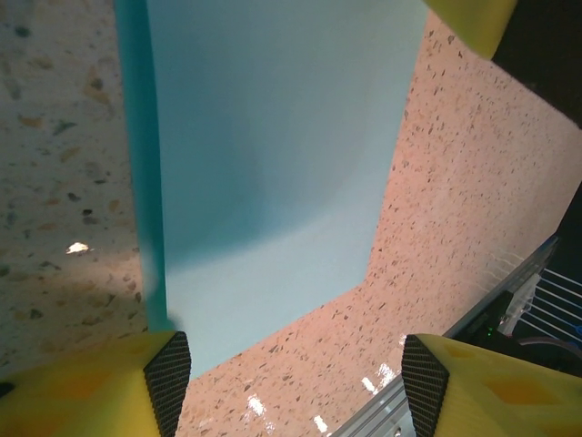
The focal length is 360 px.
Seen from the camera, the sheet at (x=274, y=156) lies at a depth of 97 mm.
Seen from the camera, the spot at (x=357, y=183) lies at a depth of 129 mm.
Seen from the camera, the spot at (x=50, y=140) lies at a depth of 61 mm.
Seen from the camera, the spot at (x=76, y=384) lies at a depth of 65 mm.
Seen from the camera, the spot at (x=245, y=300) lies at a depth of 114 mm.
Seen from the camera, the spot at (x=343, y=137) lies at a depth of 113 mm.
